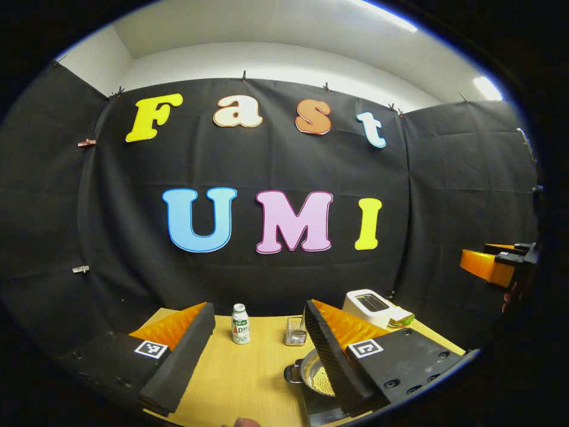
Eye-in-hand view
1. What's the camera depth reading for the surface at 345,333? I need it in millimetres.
86
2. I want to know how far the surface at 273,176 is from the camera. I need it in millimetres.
813
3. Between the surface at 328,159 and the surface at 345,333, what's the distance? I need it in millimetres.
884
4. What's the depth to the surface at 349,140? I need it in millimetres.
899
